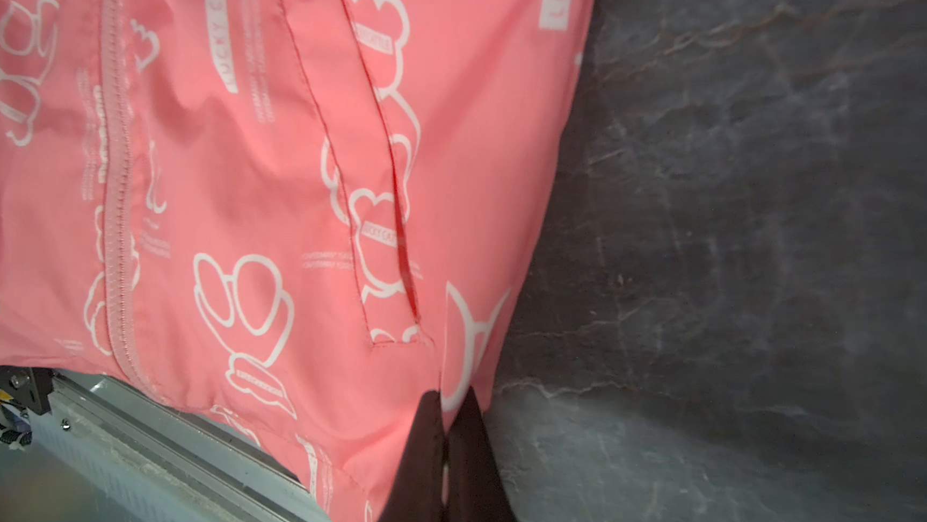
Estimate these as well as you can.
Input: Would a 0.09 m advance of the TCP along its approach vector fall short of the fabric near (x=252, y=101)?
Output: no
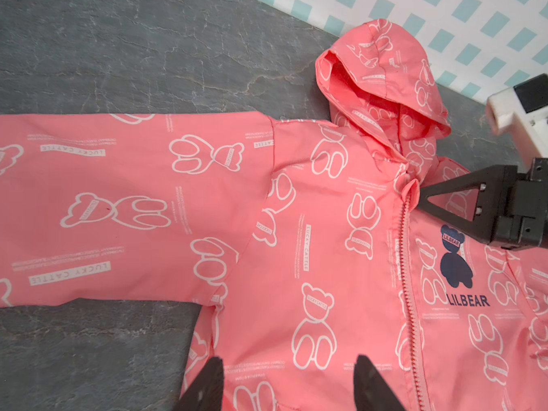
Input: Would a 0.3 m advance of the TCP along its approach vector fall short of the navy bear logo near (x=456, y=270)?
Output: no
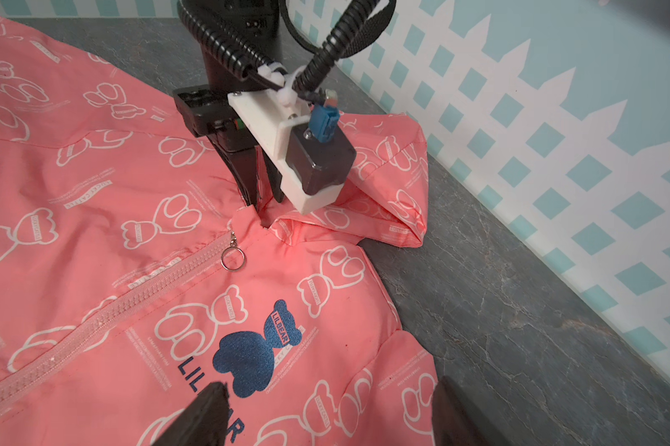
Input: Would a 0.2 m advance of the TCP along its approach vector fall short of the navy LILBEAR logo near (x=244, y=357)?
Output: no
